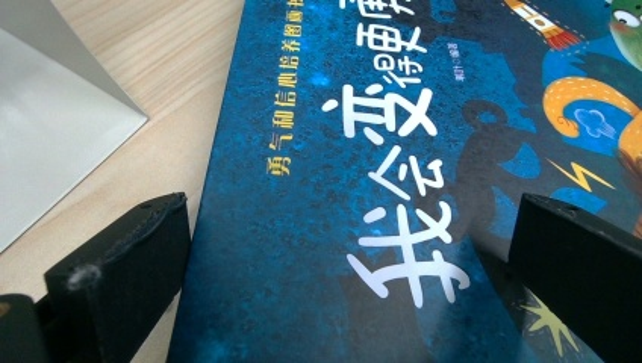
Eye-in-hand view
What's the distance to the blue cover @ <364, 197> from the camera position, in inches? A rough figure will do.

Somewhere near 4 in.

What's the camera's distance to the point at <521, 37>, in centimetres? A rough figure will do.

That's 15 cm.

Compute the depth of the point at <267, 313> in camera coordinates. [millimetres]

Close to 79 mm.

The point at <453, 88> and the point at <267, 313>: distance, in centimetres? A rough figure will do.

The distance is about 10 cm.

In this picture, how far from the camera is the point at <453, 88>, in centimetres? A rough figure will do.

It's 12 cm away.

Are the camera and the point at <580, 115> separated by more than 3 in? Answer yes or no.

Yes

